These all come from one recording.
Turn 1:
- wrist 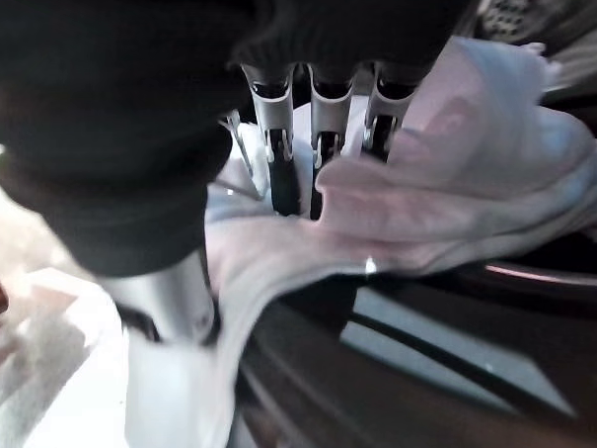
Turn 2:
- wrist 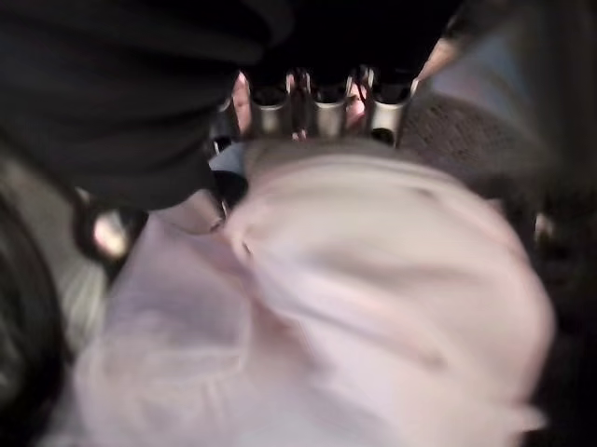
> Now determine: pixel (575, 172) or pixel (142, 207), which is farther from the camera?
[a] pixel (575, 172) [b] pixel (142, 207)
[a]
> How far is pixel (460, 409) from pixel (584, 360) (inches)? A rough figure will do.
4 inches
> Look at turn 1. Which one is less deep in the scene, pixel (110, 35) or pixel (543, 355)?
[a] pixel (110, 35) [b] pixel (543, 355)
[a]
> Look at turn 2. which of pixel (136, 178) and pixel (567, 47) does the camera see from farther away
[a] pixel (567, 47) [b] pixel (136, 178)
[a]
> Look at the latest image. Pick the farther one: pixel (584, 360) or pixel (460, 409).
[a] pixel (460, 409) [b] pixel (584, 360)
[b]
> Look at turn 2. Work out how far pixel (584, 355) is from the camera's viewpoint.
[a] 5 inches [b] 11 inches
[a]
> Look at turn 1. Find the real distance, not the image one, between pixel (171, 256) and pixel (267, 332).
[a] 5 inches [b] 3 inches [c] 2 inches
[c]
